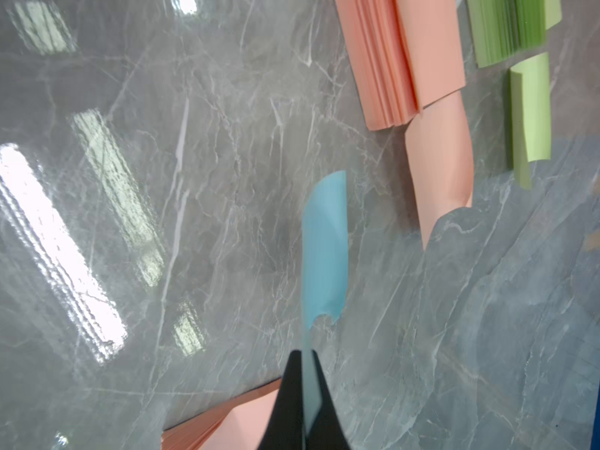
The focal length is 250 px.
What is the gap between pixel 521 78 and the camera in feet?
0.587

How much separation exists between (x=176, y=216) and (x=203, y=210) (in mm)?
13

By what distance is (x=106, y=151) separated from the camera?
0.380 ft

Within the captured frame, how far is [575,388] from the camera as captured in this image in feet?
1.152

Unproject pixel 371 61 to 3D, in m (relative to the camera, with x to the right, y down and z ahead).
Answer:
(0.038, -0.081, 0.131)

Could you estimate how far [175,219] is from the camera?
13.2 centimetres

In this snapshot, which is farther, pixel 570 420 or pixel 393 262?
pixel 570 420

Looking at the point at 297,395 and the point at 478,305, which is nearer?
the point at 297,395

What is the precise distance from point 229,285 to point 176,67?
108mm

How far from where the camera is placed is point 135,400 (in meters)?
0.146

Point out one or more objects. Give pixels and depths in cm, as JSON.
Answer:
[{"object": "table", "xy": [224, 195], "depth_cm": 13.7}]

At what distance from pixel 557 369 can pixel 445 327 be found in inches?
9.20

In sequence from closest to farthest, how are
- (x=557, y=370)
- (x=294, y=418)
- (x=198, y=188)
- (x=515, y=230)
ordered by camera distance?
(x=294, y=418)
(x=198, y=188)
(x=515, y=230)
(x=557, y=370)

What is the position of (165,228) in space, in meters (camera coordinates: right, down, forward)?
(-0.069, 0.002, 0.131)

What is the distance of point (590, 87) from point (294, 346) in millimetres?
332

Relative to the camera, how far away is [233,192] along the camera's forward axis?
13.8 centimetres

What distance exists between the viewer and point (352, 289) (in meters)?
0.180

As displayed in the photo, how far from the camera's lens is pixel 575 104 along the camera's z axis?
0.721 feet
